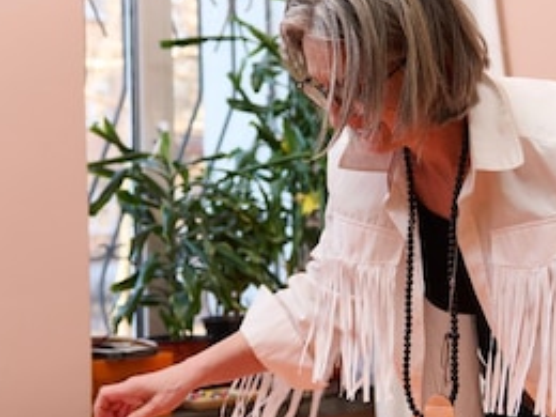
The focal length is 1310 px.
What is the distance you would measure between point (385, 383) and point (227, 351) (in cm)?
21

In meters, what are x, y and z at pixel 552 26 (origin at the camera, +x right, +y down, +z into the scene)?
(0.61, -0.40, 2.90)

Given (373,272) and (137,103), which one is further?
(137,103)

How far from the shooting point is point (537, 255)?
4.91ft

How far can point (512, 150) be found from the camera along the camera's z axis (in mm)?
1483

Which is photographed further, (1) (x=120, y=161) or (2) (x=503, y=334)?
(1) (x=120, y=161)

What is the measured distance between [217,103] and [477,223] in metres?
1.72

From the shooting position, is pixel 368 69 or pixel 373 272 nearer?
pixel 368 69

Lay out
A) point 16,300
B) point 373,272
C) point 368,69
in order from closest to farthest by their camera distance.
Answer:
point 368,69, point 373,272, point 16,300

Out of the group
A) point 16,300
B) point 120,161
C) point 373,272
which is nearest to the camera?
point 373,272

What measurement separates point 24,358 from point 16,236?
0.71ft

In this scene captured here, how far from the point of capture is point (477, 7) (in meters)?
2.93

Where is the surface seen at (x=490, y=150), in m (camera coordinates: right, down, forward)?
(0.24, -0.07, 1.48)

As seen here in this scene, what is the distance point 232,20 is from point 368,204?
5.16 feet

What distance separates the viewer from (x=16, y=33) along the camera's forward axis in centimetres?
232

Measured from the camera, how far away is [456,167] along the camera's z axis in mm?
1573

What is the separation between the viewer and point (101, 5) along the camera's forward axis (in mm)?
2942

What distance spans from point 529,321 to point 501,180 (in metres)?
0.17

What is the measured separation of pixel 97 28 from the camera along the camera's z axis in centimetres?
293

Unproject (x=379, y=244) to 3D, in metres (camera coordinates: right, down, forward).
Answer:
(0.13, 0.05, 1.66)

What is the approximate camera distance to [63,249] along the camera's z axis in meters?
2.40

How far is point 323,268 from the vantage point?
1704 mm

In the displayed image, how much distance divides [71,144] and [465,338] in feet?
3.21
